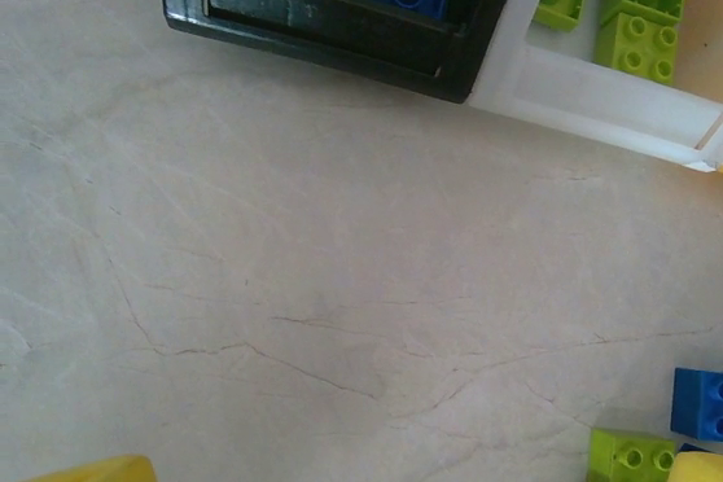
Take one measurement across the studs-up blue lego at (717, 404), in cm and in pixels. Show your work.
Actual size ≈ 3.0 cm
Opposite edges: (714, 439), (720, 374)
Size in pixels = sqrt((720 - 714)^2 + (439 - 374)^2) = 65 px
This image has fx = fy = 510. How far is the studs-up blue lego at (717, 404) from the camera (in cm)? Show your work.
Distance from the camera = focal length * actual size / size in pixels = 510 * 3.0 / 65 = 23.5 cm
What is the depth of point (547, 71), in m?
0.199
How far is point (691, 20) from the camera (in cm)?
25.3
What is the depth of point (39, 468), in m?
0.197
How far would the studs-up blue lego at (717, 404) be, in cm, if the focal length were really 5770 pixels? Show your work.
Distance from the camera = focal length * actual size / size in pixels = 5770 * 3.0 / 65 = 266.3 cm
